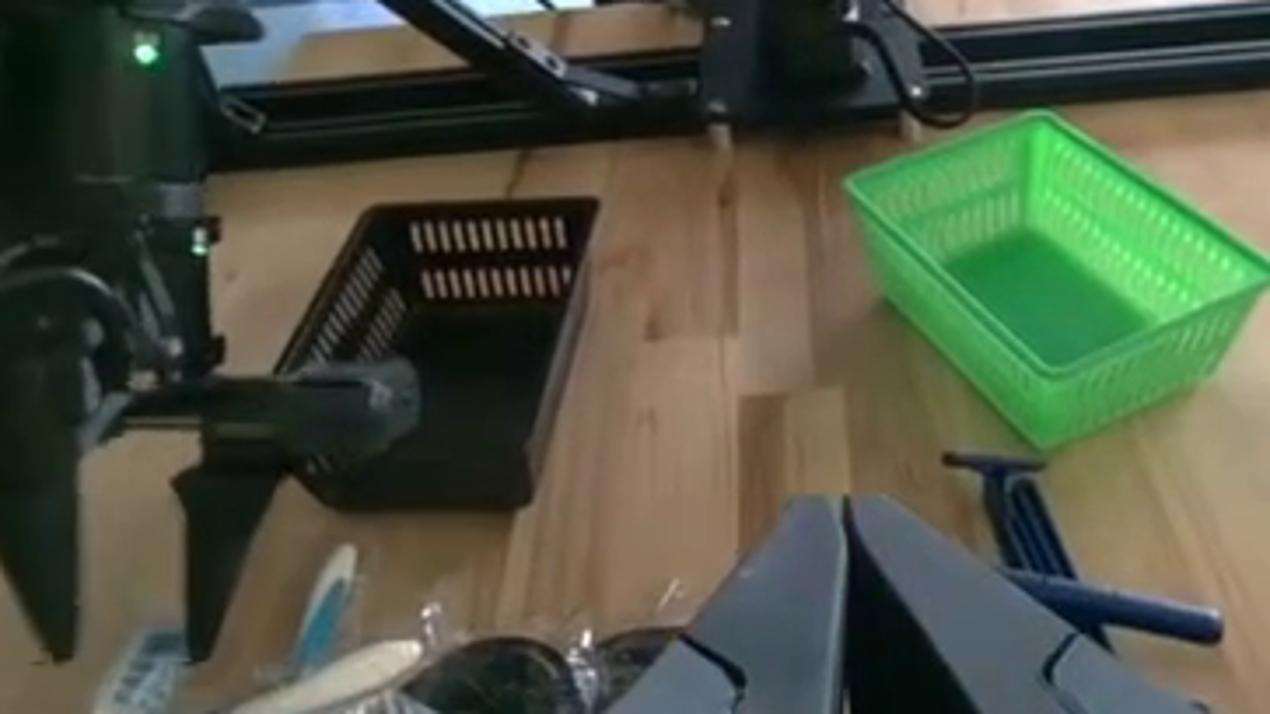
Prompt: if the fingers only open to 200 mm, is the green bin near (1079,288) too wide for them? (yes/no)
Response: no

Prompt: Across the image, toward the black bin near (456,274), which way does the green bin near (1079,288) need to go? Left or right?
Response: left

